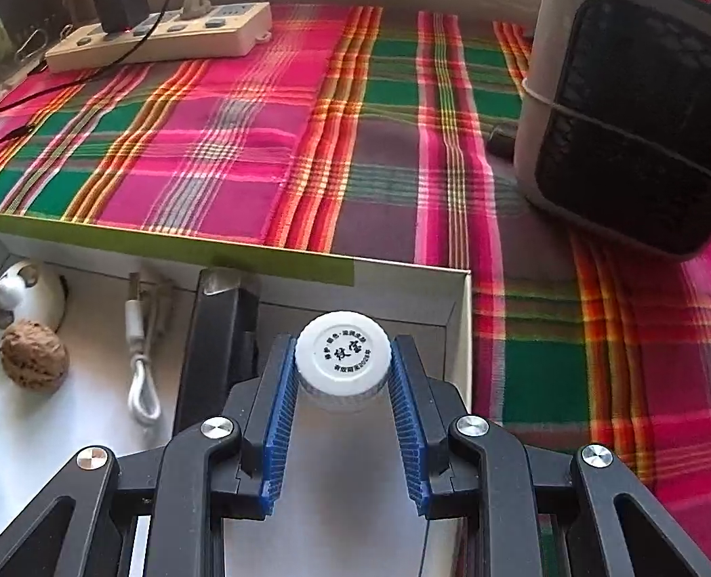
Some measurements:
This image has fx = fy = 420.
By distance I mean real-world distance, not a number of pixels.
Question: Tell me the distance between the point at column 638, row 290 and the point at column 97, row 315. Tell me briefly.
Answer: approx 0.245 m

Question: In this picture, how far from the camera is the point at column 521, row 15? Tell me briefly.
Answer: Somewhere near 0.353 m.

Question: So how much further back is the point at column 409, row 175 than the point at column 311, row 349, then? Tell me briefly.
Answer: Roughly 0.094 m farther from the camera.

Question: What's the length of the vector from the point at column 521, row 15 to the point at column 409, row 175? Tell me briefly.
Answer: I'd say 0.313 m.

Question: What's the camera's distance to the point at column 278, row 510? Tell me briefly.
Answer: Maybe 0.120 m.

